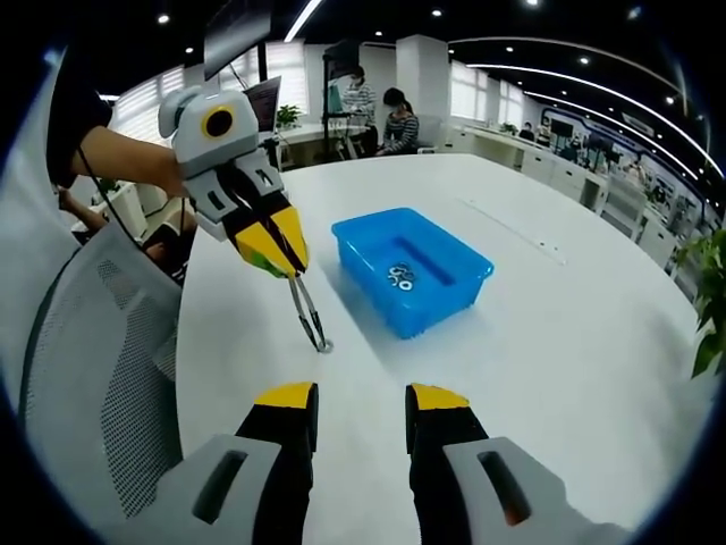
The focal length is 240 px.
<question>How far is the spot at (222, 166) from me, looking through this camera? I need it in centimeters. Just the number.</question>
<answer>16.7</answer>
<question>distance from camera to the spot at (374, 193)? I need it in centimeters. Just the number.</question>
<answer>52.7</answer>
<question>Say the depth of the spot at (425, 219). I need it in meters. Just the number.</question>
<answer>0.308</answer>
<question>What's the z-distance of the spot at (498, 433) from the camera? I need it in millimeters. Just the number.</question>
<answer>144</answer>
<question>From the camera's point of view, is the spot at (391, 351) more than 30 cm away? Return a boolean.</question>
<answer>False</answer>
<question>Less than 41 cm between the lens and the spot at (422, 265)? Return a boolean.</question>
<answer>True</answer>
